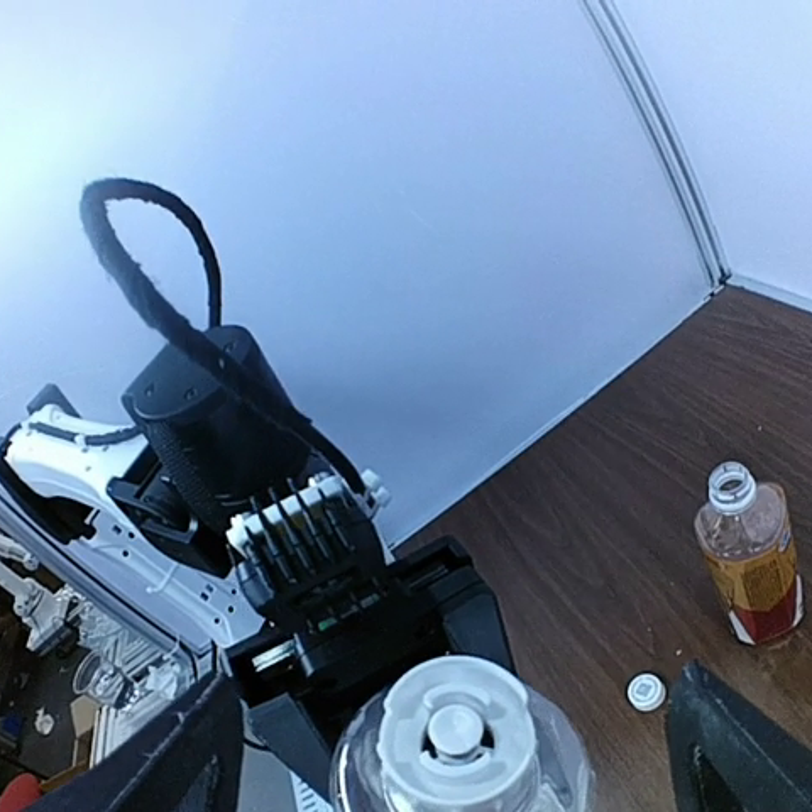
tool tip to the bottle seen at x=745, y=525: 301 mm
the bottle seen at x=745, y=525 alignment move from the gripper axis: right 187 mm, down 115 mm
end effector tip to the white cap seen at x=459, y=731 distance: 5 mm
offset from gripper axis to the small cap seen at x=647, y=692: right 162 mm, down 297 mm
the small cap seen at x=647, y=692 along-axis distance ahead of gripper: 220 mm
